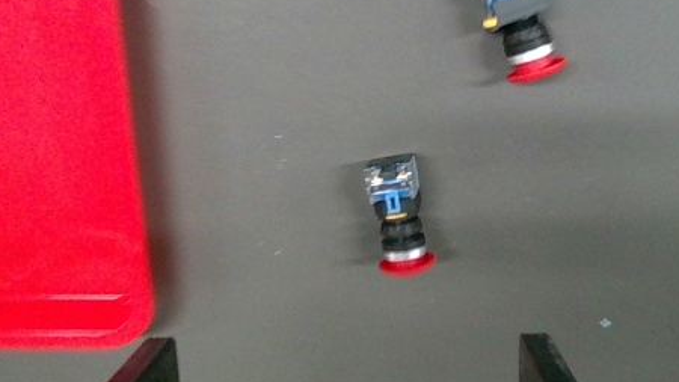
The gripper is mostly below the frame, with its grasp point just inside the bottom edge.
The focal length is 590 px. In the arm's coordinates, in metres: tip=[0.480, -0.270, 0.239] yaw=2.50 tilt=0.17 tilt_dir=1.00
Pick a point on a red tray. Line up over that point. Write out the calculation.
Red tray: at (23, 233)
Going straight down, the gripper lands at: (368, 151)
Error right in the image ≈ -0.247 m
Error up in the image ≈ -0.056 m
Image right, in the arm's axes = (cos(yaw), sin(yaw)) = (cos(2.50), sin(2.50)) = (-0.801, 0.598)
Image up, in the arm's axes = (-sin(yaw), cos(yaw)) = (-0.598, -0.801)
Move = error right × image right + error up × image up = -0.247 × (-0.801, 0.598) + (-0.056) × (-0.598, -0.801) = (0.231, -0.103) m
Target = tip + move = (0.480, -0.270) + (0.231, -0.103) = (0.711, -0.373) m
Distance to move = √(0.231² + (-0.103)²) = 0.253 m
Already lined up (within 0.02 m)? 0.253 ≥ 0.02, so no
